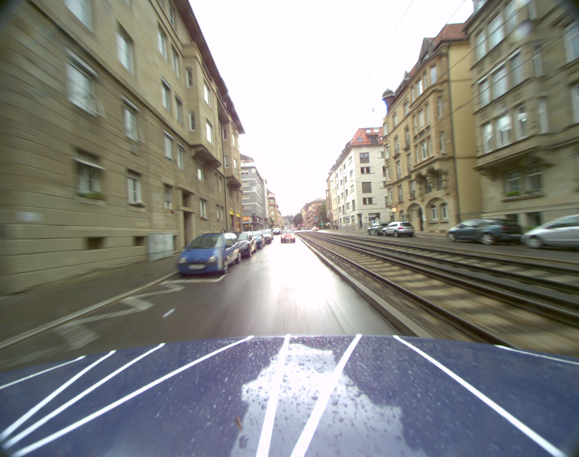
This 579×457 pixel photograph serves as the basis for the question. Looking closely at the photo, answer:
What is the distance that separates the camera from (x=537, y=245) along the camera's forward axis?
32.1ft

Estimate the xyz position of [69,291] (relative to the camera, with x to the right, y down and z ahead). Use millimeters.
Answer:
(-6207, 1768, 5882)

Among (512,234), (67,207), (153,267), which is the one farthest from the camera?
(512,234)

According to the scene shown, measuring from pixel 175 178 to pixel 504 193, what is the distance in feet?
76.3

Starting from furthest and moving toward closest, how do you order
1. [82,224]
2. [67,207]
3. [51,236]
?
[82,224], [67,207], [51,236]

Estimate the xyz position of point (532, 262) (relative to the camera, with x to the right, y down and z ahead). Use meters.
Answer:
(7.62, 1.07, 6.60)

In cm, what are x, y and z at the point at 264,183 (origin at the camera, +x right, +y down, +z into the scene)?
(-723, -1311, 6107)

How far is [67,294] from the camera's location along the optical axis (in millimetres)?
5574

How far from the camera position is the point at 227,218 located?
23427mm

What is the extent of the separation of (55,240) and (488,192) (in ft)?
83.4

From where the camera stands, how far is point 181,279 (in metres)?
7.07

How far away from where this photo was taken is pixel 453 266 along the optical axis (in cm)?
691

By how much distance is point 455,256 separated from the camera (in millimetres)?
8756

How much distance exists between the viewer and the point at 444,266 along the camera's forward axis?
7256 millimetres

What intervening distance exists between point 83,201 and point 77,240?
1278 millimetres

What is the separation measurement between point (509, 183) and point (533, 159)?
3099 millimetres

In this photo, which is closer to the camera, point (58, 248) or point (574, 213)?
point (58, 248)

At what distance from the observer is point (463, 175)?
66.6 feet

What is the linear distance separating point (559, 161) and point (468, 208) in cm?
823

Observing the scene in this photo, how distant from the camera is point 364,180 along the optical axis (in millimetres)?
47769

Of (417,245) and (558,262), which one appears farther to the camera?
(417,245)

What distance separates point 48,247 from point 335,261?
986 centimetres

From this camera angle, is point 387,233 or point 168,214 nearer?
point 168,214
